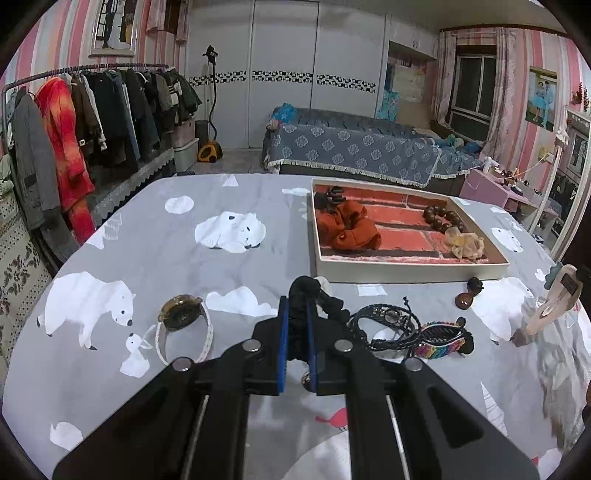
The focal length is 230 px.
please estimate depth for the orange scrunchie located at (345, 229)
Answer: 30.4 centimetres.
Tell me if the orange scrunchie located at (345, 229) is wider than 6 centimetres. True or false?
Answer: True.
